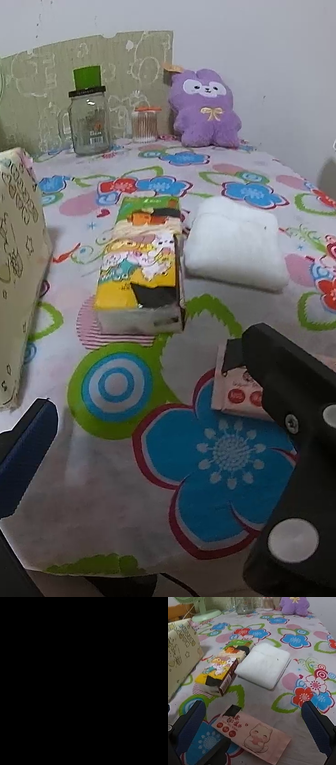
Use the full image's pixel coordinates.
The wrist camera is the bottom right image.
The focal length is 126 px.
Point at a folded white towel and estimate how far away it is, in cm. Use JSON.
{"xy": [264, 666], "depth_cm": 20.0}
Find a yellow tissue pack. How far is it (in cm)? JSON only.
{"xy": [221, 670], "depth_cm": 20.4}
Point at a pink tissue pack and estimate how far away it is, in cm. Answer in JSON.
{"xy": [254, 735], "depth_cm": 12.5}
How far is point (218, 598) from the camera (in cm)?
65.2
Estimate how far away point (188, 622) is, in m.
0.220
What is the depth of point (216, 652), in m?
0.295
